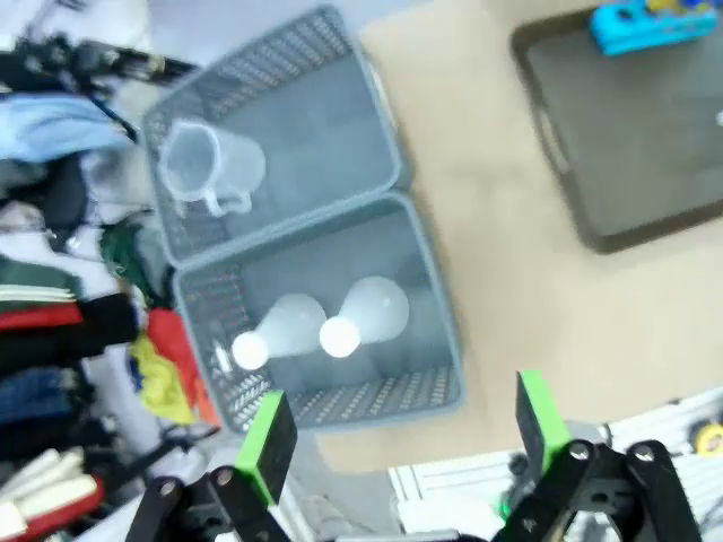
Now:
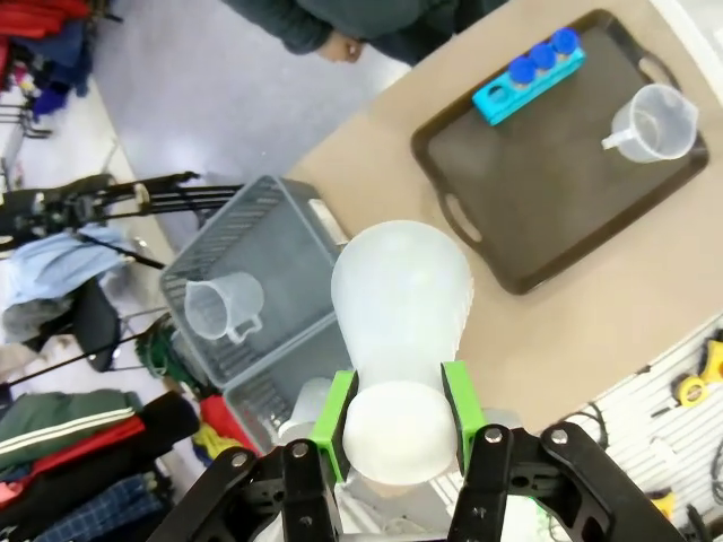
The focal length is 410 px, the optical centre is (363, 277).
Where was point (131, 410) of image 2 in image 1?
[72, 296]
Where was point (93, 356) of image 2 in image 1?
[52, 233]
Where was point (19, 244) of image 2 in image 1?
[14, 94]
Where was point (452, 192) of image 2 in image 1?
[544, 109]
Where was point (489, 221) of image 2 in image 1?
[579, 157]
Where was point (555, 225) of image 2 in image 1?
[650, 187]
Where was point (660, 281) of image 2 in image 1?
out of view
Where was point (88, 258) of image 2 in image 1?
[79, 130]
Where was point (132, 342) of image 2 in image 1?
[98, 232]
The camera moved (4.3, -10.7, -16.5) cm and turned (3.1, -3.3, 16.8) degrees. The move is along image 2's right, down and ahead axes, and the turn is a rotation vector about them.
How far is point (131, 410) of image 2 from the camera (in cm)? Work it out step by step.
Same point in image 1: (72, 296)
Lens distortion: too large to triangulate
Depth ≈ 123.2 cm
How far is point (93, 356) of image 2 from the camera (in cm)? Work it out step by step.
Same point in image 1: (52, 233)
Lens distortion: too large to triangulate
Depth ≈ 166.4 cm
